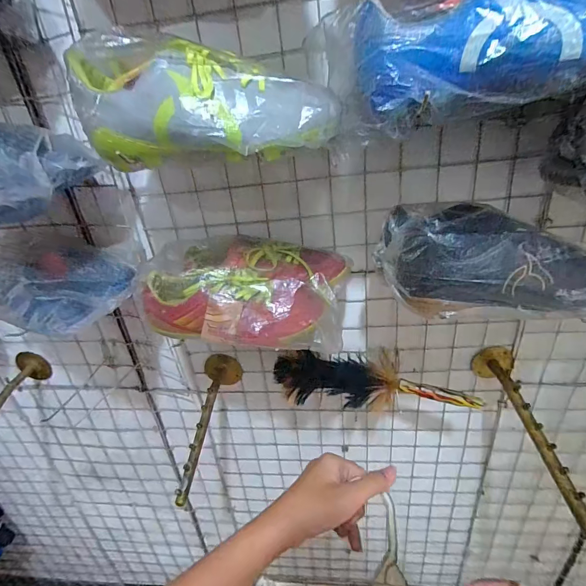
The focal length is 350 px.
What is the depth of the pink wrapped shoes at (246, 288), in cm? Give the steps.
Edges: (143, 281), (342, 304)
Physical size across the line of sight ≈ 25.8 cm
Size in pixels = √((342 - 143)² + (304 - 281)²) = 200 px
Depth = focal length × physical size / size in pixels = 350 × 25.8 / 200 = 45.1 cm
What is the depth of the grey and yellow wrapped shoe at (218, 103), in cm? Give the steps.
Edges: (74, 103), (339, 103)
Physical size across the line of sight ≈ 23.9 cm
Size in pixels = 339 - 74 = 265 px
Depth = focal length × physical size / size in pixels = 350 × 23.9 / 265 = 31.6 cm
